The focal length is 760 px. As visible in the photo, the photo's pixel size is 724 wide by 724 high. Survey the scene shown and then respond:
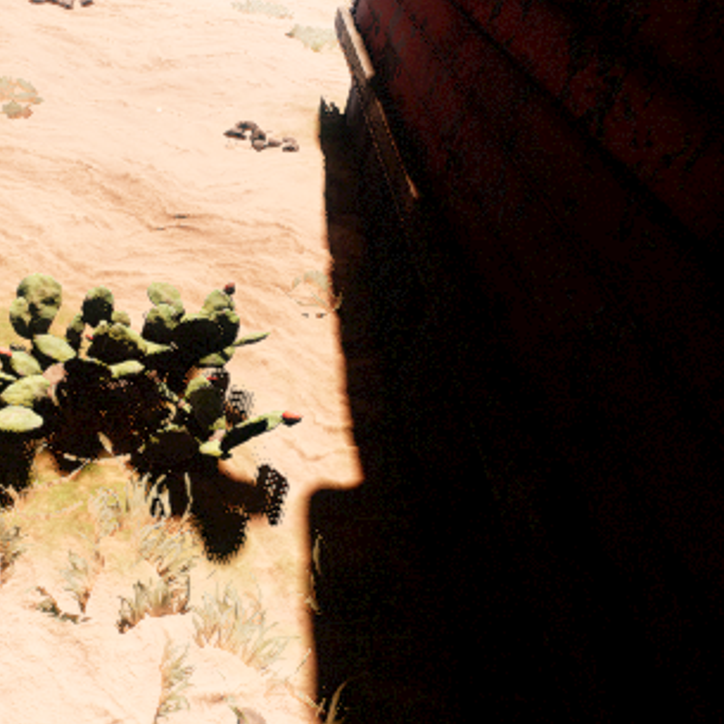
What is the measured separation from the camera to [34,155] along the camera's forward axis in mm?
4740

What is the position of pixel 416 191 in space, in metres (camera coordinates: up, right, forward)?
(0.69, 0.20, 3.15)

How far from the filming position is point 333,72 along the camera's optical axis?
7.20 meters

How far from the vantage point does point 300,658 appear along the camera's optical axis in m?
2.33

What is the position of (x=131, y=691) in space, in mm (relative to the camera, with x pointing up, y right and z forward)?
(-942, -663, 2066)

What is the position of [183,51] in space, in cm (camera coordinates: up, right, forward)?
(292, -171, 707)

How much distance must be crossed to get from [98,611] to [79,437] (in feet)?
2.60

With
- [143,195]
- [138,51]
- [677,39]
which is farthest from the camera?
[138,51]

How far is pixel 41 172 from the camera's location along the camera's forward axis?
4582 millimetres

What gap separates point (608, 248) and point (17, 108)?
15.6ft

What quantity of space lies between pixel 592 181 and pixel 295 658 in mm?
1602

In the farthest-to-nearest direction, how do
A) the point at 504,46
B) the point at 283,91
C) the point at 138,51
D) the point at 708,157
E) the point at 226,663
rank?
the point at 138,51 > the point at 283,91 > the point at 504,46 > the point at 226,663 > the point at 708,157

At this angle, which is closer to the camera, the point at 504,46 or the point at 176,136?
the point at 504,46

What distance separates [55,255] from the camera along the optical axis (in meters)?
3.83

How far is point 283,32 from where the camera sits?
805cm

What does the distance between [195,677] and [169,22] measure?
7.46 m

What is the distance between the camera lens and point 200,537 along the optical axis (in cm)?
259

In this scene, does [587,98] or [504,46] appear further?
[504,46]

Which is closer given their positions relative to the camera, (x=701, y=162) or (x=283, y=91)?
(x=701, y=162)

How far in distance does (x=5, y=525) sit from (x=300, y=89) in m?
5.03

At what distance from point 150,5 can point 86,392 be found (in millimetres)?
6980

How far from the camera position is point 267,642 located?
2.26 metres

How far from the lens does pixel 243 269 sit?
425 cm
